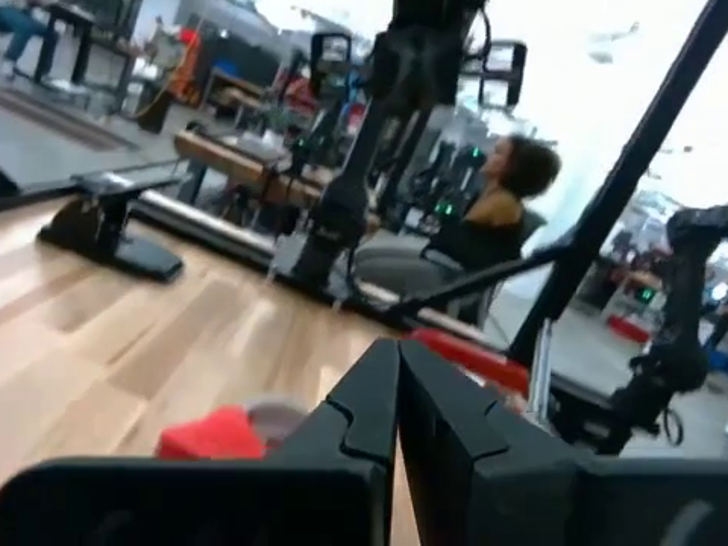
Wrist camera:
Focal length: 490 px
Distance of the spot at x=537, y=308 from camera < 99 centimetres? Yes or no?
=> yes
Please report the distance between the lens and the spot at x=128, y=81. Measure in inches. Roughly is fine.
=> roughly 198 inches
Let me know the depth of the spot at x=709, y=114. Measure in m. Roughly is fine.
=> roughly 4.08 metres
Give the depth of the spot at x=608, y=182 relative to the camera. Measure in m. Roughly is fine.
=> roughly 0.71 metres
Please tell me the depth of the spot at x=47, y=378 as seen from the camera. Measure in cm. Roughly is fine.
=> roughly 35 centimetres
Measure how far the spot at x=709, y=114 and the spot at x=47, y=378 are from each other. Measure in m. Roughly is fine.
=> roughly 5.05 metres
